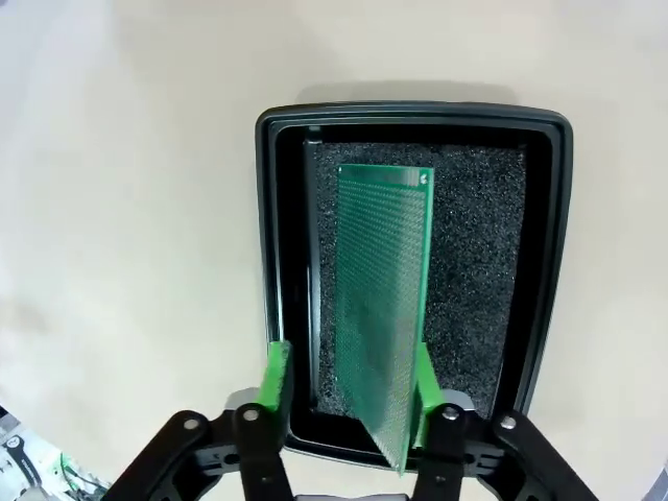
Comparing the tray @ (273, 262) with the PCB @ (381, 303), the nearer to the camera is the PCB.
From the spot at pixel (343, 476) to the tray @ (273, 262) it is 17 cm.
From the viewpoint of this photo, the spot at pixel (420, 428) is 10 cm away.
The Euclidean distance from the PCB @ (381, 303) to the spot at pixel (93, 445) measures 42 cm.
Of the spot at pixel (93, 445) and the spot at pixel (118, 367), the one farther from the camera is the spot at pixel (93, 445).
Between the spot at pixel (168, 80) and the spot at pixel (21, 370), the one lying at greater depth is the spot at pixel (21, 370).
